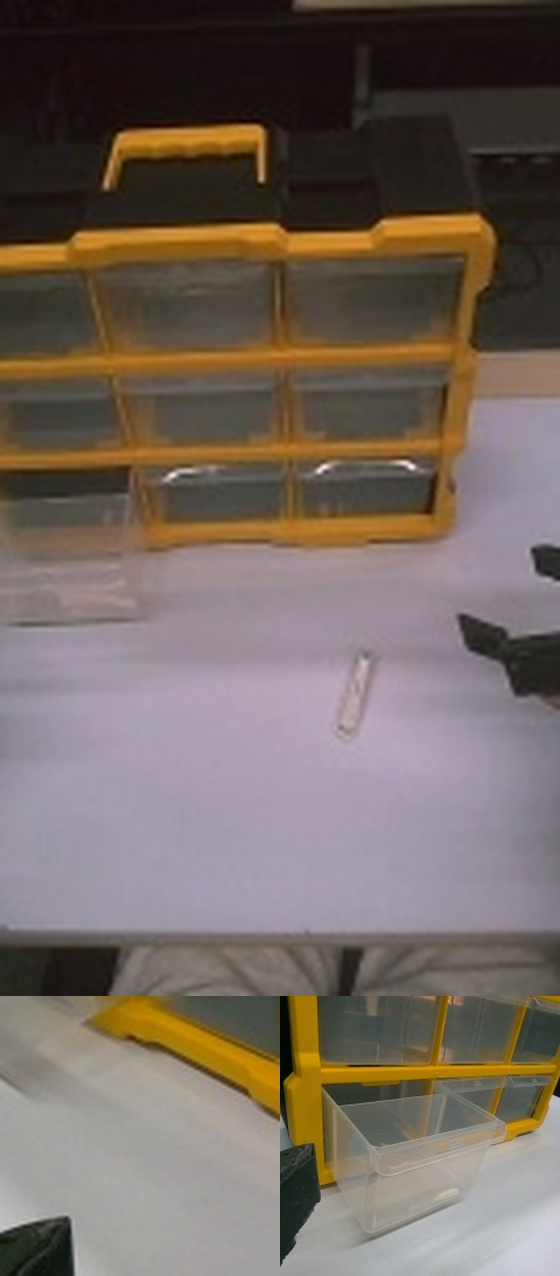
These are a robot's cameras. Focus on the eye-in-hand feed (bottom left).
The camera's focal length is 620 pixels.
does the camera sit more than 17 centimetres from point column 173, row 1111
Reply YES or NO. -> YES
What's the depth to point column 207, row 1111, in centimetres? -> 32.9
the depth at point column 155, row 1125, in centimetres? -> 32.7
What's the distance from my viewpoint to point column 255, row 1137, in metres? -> 0.305
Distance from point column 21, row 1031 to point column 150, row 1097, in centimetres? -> 7.5
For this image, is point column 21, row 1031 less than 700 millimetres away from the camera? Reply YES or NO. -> YES
